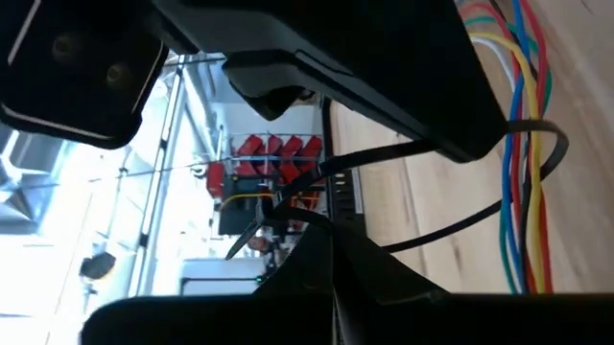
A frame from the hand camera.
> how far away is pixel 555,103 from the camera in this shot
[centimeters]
roughly 13.9 centimeters
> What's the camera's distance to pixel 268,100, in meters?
roughly 0.154 meters
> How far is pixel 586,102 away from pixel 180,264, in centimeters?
roughly 362.1 centimeters
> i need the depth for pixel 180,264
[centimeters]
roughly 328.3 centimeters
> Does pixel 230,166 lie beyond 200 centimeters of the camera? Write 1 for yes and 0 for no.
1
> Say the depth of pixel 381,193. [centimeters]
roughly 38.1 centimeters
